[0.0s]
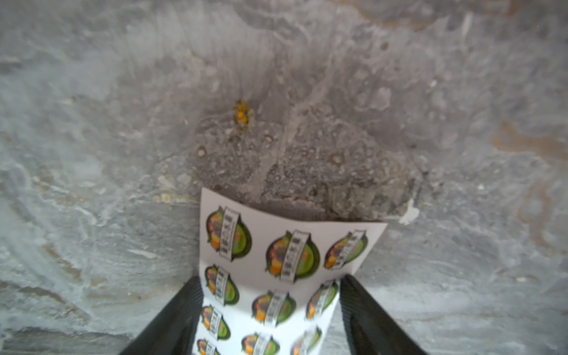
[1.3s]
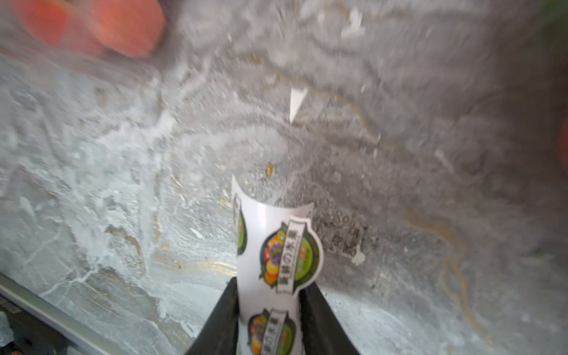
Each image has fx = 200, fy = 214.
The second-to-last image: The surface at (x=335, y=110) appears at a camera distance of 6 centimetres.
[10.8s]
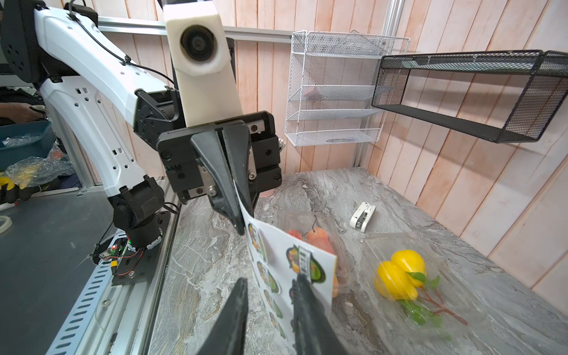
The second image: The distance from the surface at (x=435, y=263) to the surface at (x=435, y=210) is 3 centimetres.
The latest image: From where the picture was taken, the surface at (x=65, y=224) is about 51 centimetres away.
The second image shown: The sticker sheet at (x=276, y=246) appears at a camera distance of 7 centimetres.
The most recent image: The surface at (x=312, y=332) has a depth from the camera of 6 centimetres.
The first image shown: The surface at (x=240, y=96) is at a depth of 6 centimetres.
